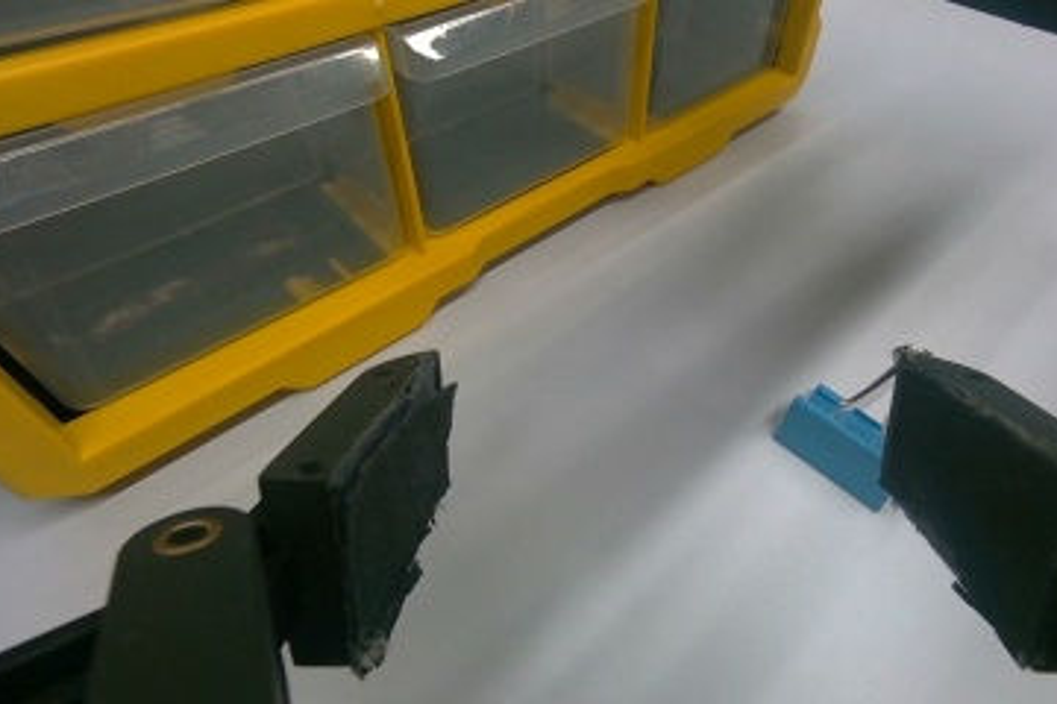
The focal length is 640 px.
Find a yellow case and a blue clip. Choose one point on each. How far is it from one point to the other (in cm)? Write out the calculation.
Yellow case: pixel (54, 459), depth ≈ 17.3 cm
Blue clip: pixel (829, 432), depth ≈ 20.7 cm
Difference across the image ≈ 22.4 cm
Depth difference = 20.7 − 17.3 = 3.4 cm
Total distance = √(difference across the image² + depth difference²) = √(22.4² + 3.4²) = 22.7 cm
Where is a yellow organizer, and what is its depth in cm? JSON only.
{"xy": [274, 162], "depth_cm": 18.2}
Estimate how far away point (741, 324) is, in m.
0.259
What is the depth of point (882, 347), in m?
0.255
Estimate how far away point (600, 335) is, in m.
0.252
